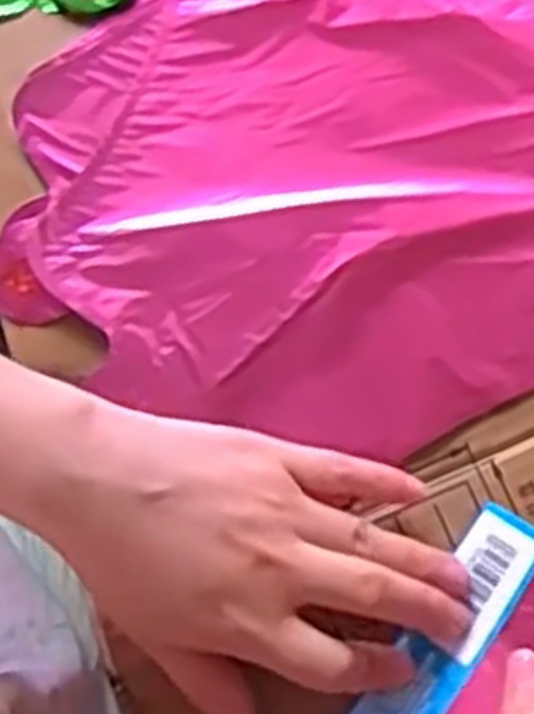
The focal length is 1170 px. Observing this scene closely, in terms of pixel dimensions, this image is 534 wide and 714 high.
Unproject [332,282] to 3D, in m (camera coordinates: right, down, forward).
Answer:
(0.027, -0.030, 0.474)

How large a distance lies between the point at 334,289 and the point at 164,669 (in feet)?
0.507

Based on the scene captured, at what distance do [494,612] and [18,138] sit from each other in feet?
0.888

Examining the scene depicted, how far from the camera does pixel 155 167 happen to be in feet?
1.615

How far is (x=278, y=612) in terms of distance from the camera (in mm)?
415

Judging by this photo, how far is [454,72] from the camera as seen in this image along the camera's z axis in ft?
1.634

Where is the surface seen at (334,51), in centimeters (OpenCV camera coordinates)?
(3.0, -13.4, 50.4)

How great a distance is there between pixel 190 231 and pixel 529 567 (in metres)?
0.186

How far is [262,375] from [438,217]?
0.321 ft

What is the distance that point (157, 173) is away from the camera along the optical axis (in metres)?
0.491

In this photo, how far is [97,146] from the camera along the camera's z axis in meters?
0.492

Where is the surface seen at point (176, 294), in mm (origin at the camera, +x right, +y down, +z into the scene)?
(-36, -26, 476)

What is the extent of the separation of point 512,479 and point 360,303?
0.090 m

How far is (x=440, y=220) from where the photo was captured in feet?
1.578

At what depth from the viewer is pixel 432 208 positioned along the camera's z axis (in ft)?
1.581

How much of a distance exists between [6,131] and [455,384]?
218 millimetres

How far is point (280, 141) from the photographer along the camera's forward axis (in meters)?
0.493

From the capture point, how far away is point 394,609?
42.1 cm
